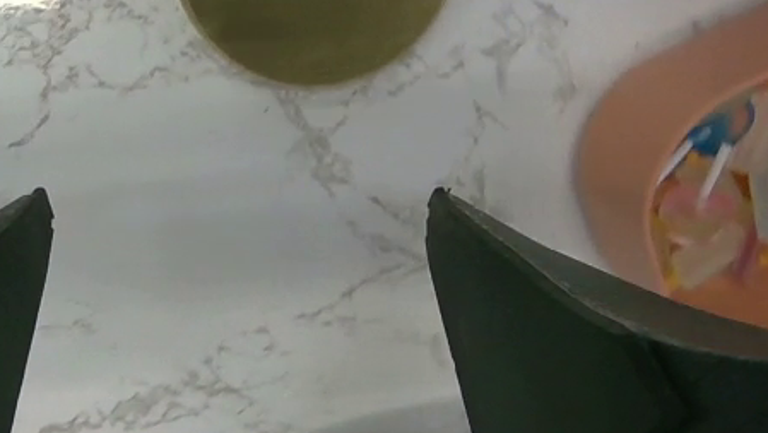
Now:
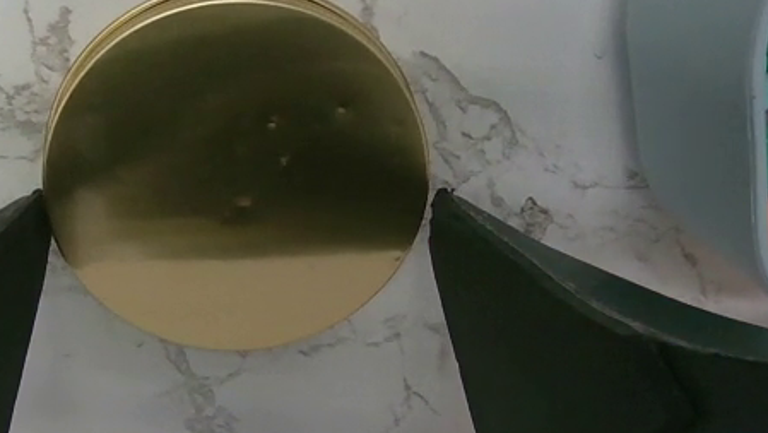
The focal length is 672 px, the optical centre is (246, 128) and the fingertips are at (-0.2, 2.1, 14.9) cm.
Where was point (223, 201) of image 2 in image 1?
out of view
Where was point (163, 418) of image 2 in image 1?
[293, 173]
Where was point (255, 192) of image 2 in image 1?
out of view
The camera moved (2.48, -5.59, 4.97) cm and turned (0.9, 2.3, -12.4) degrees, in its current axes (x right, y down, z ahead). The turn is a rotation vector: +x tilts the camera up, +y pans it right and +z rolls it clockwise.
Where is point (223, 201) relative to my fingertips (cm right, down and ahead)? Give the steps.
Same point in image 1: out of view, so can't triangulate
Estimated depth: about 14.0 cm
Right of the camera = (x - centre x) * depth / focal length = (223 - 246) * 14.0 / 672 = -0.5 cm
Down from the camera = (y - centre y) * depth / focal length = (201 - 128) * 14.0 / 672 = 1.5 cm
From the fingertips = (right, down, depth) - fingertips = (-0.5, 1.5, 14.0) - (-0.2, 2.1, 14.9) = (-0.3, -0.6, -0.9) cm
If I closed now, would that point be between the fingertips? maybe
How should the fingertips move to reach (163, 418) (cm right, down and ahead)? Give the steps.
Same point in image 1: (293, 173)
Lens distortion: small
With the camera's turn undone = (293, 173) rotated by (-0.9, -2.3, 12.4) degrees = (254, 190)
Parallax in y = 190 - 418 = -228 px
Pixels from centre = 190 - 128 = 62 px
Depth = (focal length * move down - pixels from centre * move ahead) / parallax = (672 * (-5.59) - 62 * 4.97) / (-228) = (-3756.48 - 308.14) / (-228) = -4064.62 / (-228) = 17.8 cm
Right of the camera = (x - centre x) * depth / focal length = (163 - 246) * 17.8 / 672 = -2.2 cm
Down from the camera = (y - centre y) * depth / focal length = (418 - 128) * 17.8 / 672 = 7.7 cm
From the fingertips = (right, down, depth) - fingertips = (-2.2, 7.7, 17.8) - (-0.2, 2.1, 14.9) = (-2.0, 5.6, 2.9) cm
If I closed now, would that point be between the fingertips? no
